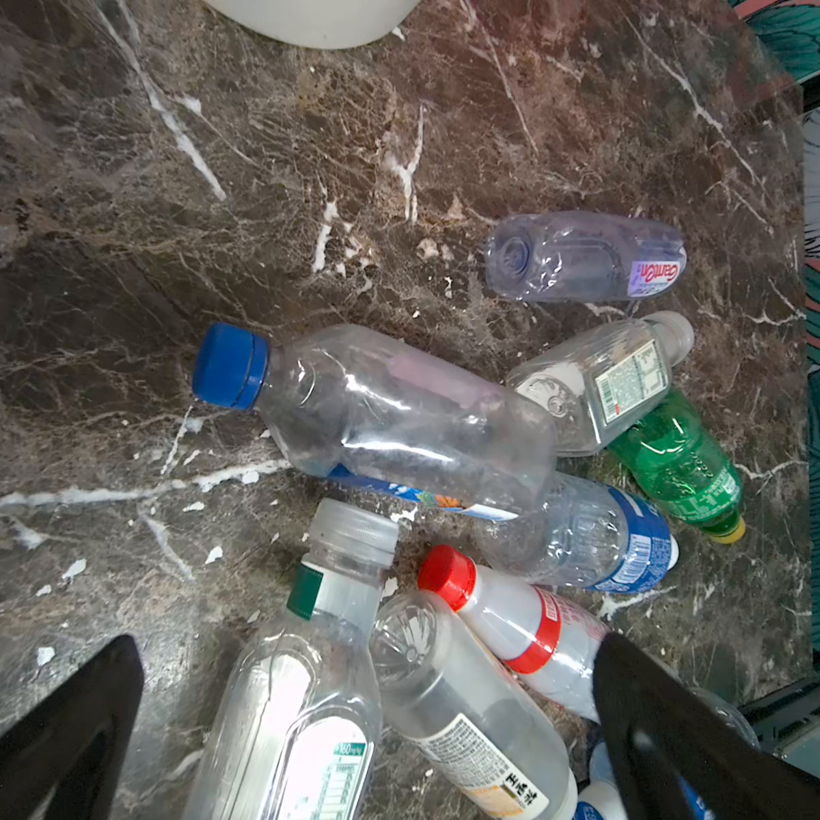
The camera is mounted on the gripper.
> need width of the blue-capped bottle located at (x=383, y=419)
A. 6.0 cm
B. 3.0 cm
A
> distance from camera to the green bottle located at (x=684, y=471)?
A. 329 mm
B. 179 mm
A
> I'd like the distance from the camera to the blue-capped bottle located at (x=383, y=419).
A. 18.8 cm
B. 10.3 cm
A
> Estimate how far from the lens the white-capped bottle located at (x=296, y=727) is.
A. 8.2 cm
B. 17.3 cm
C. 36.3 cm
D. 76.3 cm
B
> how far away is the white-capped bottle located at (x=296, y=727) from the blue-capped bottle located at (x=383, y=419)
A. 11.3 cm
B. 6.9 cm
A
